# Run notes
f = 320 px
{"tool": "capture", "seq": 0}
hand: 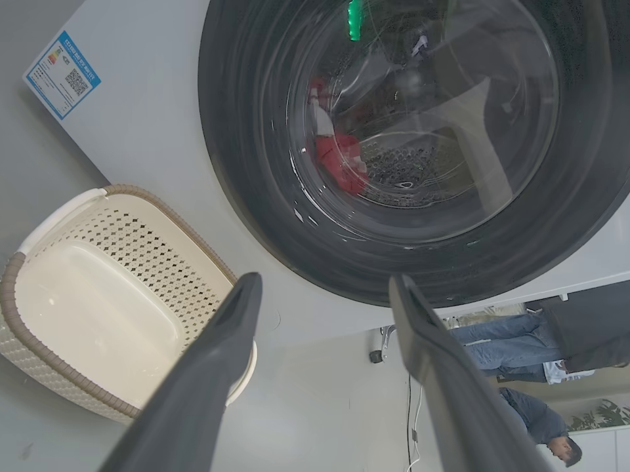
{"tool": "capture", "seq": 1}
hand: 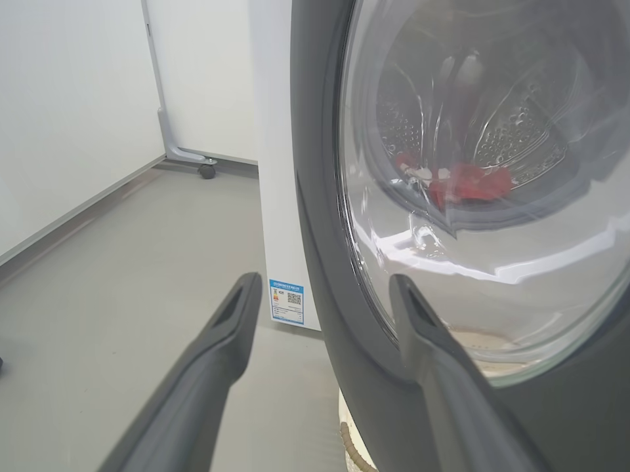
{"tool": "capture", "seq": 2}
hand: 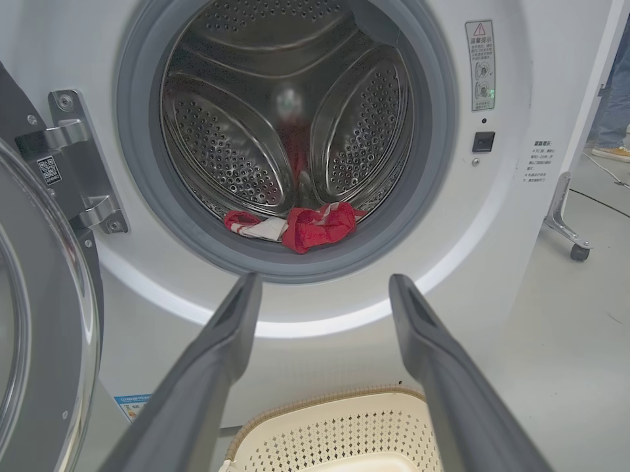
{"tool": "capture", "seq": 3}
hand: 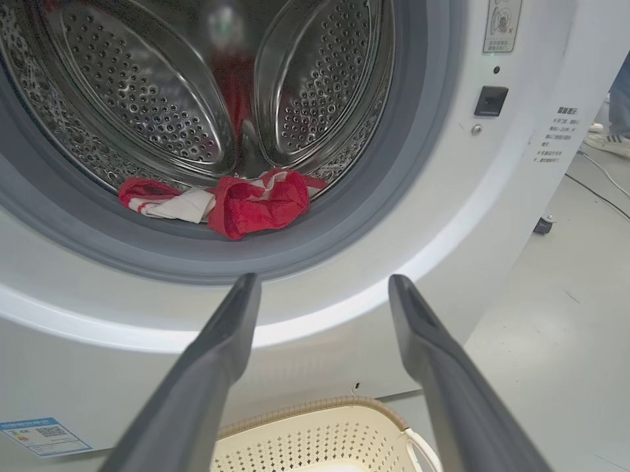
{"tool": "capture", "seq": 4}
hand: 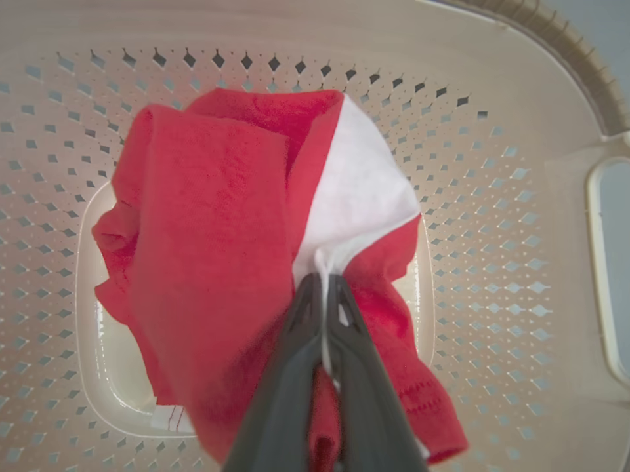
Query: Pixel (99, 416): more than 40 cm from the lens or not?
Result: no
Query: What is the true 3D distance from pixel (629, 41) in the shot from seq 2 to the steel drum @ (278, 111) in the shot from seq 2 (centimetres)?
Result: 190.1 cm
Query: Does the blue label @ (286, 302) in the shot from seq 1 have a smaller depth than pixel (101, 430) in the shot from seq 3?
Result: no
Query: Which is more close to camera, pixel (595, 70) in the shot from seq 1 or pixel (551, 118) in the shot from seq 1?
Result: pixel (595, 70) in the shot from seq 1
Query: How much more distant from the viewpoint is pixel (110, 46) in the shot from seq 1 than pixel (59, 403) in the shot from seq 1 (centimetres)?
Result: 35.2 cm
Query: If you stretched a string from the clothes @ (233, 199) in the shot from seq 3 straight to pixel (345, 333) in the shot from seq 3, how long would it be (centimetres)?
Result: 18.3 cm
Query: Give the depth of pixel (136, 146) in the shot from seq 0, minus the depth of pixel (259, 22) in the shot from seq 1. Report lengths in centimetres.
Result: 9.8 cm
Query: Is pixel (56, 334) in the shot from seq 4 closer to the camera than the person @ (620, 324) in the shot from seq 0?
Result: yes
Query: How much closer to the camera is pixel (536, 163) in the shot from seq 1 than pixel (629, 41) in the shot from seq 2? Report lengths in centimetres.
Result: 98.3 cm
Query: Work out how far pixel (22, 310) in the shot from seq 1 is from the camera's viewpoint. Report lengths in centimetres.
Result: 66.0 cm
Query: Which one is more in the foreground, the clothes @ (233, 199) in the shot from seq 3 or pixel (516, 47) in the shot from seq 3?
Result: pixel (516, 47) in the shot from seq 3
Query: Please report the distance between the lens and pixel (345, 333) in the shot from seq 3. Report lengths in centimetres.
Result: 34.5 cm
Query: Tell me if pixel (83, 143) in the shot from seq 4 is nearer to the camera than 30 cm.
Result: yes
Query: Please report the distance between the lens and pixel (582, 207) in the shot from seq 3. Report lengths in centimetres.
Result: 98.4 cm
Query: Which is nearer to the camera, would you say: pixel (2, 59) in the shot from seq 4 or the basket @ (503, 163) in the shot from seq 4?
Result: pixel (2, 59) in the shot from seq 4
